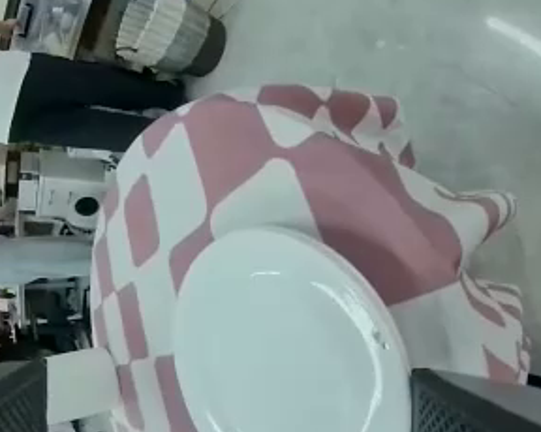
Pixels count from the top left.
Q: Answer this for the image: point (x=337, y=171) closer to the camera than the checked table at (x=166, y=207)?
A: Yes.
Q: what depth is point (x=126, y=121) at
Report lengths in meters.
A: Around 1.154 meters.
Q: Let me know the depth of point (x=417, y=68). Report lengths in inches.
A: Around 27.5 inches.
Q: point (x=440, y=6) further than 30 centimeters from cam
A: Yes.
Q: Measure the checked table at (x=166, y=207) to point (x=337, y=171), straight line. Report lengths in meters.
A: Around 0.137 meters.
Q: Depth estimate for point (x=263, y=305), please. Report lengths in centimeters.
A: Around 12.4 centimeters.
